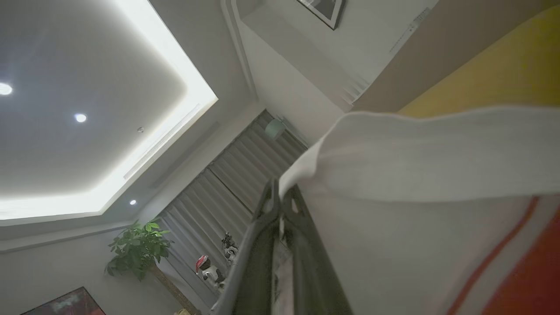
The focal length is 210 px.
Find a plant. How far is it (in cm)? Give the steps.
Pixel: (141, 247)
Edges: (121, 232), (152, 266)
Size in pixels = √((152 − 121)² + (266 − 232)²) = 46 px
Physical size ≈ 60.0 cm
Distance from the camera = focal length × physical size / size in pixels = 210 × 60.0 / 46 = 273.9 cm
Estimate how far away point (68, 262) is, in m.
2.140
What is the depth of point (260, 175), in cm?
365.1
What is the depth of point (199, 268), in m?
3.148
